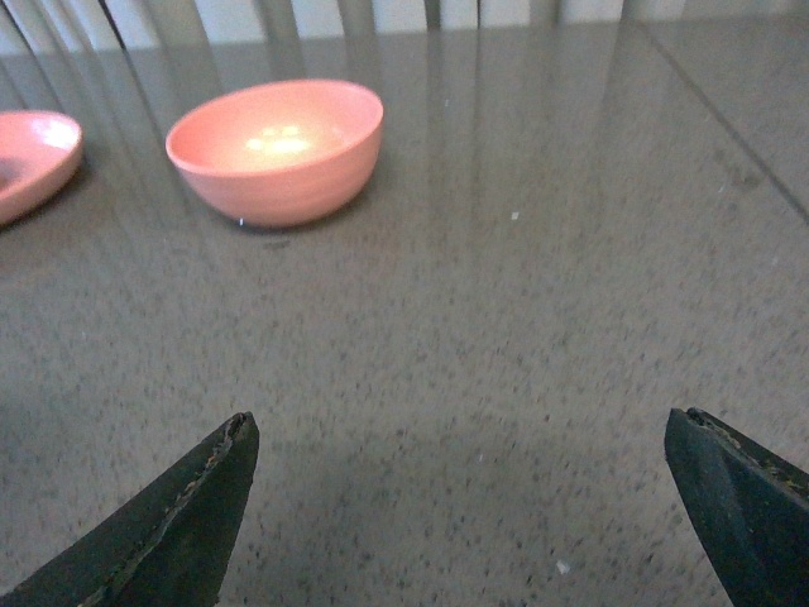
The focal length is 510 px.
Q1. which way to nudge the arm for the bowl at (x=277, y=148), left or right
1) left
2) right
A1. 1

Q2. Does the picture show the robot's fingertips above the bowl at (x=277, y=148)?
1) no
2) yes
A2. 1

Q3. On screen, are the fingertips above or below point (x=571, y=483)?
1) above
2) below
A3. 1

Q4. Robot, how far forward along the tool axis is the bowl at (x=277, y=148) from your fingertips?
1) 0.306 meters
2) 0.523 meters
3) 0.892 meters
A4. 1

